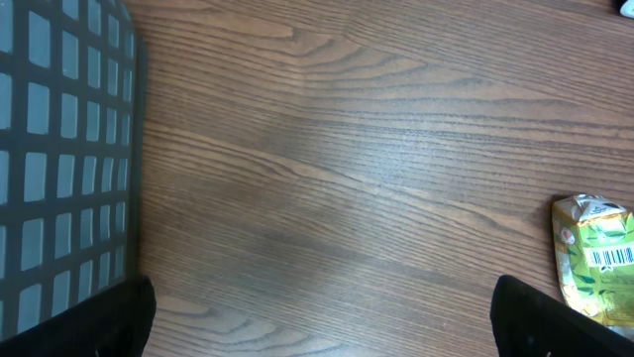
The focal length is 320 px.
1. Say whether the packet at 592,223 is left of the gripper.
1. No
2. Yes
1
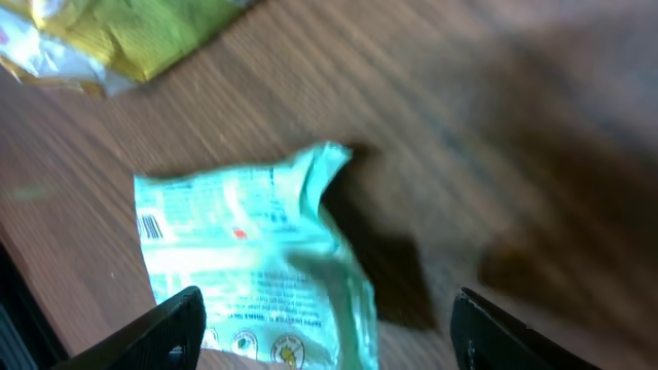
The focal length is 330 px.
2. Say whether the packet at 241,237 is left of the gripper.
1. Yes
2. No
1
